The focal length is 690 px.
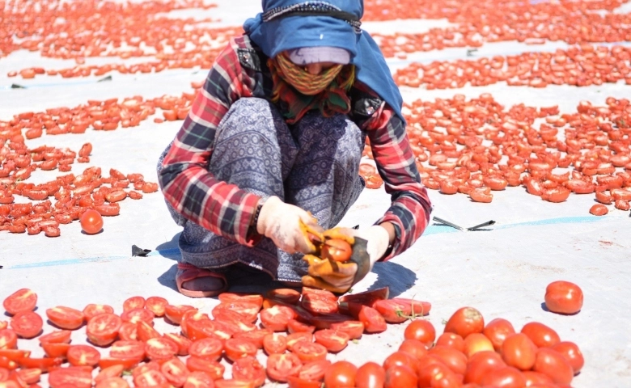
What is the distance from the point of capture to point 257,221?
2146 mm

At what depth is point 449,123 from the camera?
4.73 m

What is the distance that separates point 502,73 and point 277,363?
4499 mm

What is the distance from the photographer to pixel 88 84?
5.70 meters

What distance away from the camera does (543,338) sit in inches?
80.5

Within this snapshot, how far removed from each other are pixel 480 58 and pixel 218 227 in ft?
15.5

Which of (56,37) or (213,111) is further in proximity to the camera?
(56,37)

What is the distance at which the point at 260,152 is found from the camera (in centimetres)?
233

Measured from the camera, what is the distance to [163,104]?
4.88 m

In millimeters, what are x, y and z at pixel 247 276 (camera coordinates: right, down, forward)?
(-259, 318, 2650)

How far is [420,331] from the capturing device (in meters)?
2.12

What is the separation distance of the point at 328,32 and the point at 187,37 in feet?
18.7

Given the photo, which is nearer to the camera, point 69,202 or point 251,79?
point 251,79

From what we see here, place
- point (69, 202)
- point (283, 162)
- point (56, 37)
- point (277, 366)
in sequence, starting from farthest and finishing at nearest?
point (56, 37), point (69, 202), point (283, 162), point (277, 366)

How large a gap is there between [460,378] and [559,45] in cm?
594

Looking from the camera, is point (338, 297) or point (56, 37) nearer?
point (338, 297)

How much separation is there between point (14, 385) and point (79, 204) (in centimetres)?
161

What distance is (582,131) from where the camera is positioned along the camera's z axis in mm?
4500

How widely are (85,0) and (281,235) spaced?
30.3 ft

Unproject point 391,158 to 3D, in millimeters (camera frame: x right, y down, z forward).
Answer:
(268, -125, 2449)

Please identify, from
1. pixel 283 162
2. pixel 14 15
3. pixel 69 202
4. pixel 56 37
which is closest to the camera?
pixel 283 162

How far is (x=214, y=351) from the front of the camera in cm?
205

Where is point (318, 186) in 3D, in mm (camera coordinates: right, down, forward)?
(10, -28, 2486)
